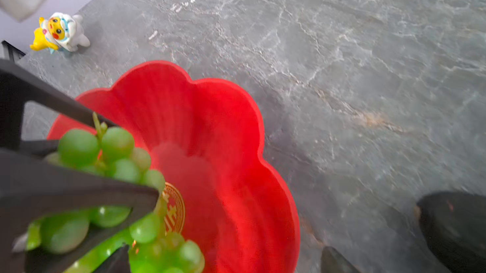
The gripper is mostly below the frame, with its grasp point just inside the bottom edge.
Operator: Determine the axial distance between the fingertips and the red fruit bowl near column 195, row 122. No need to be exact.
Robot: 13 cm.
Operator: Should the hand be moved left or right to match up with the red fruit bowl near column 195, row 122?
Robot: Left.
